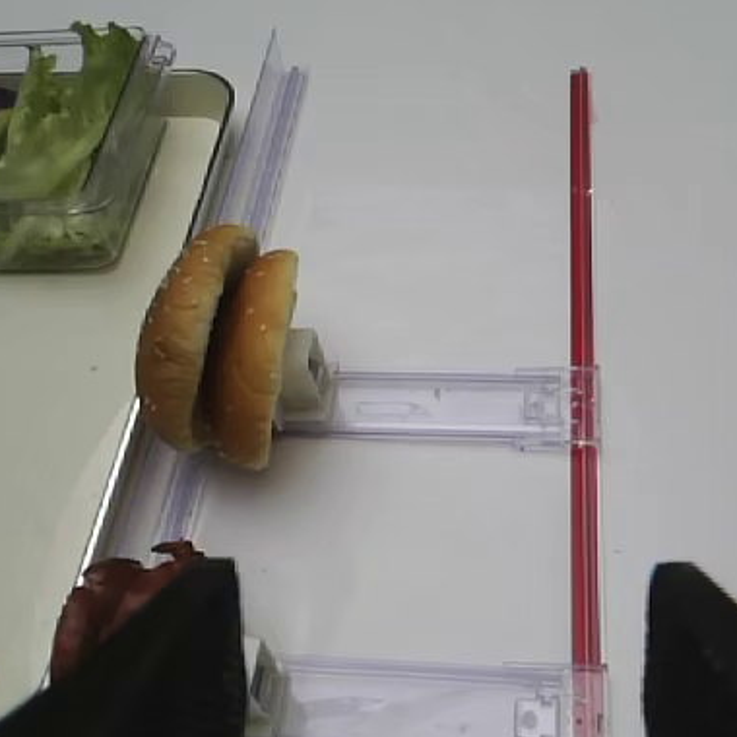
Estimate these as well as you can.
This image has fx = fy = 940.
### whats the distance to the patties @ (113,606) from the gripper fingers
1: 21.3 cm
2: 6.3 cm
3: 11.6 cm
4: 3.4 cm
1: 21.3 cm

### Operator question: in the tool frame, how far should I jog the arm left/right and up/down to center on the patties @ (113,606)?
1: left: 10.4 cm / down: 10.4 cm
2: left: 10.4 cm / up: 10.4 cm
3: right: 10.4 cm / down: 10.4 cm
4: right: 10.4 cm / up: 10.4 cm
1: left: 10.4 cm / down: 10.4 cm

